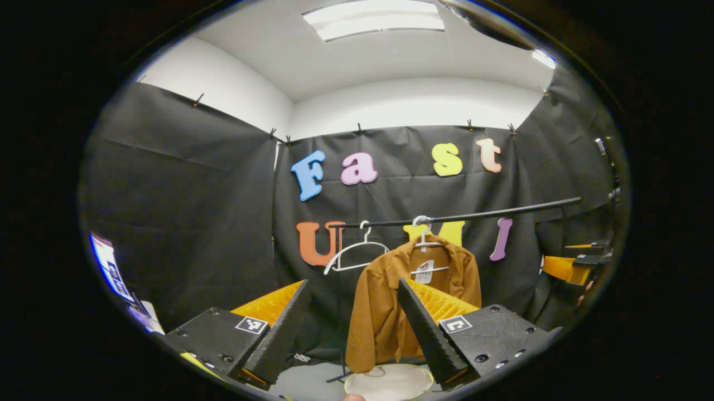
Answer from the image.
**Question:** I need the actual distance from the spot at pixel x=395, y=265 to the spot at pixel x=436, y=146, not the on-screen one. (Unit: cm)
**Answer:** 86.3 cm

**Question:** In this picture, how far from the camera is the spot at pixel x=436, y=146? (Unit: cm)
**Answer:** 94.8 cm

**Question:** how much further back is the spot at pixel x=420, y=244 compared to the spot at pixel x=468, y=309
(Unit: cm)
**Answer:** 38.8 cm

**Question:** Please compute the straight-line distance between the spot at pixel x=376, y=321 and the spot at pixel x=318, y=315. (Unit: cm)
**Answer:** 68.3 cm

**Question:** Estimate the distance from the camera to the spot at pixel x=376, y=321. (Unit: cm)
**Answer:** 41.3 cm

